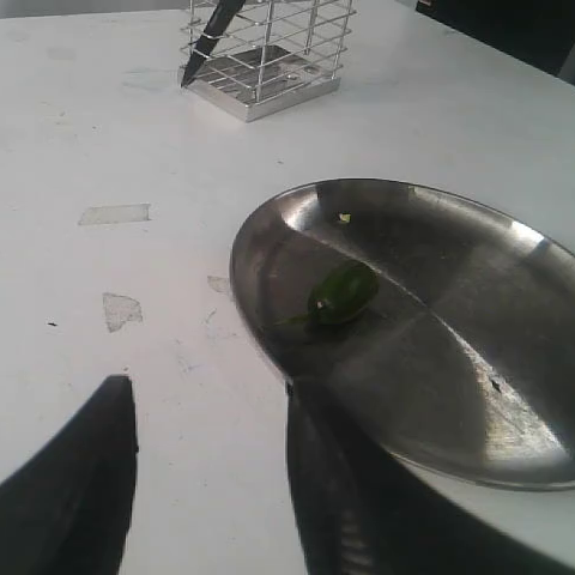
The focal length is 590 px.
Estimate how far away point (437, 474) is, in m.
0.276
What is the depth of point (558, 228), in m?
0.469
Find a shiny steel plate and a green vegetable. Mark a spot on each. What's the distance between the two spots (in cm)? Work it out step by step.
Shiny steel plate: pixel (464, 365), depth ≈ 33.9 cm
Green vegetable: pixel (349, 286), depth ≈ 34.7 cm
Gap across the image ≈ 7.7 cm
Depth gap = 34.7 − 33.9 = 0.8 cm
Straight-line distance = √(gap across the image² + depth gap²) = √(7.7² + 0.8²) = 7.7 cm
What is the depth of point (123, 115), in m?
0.544
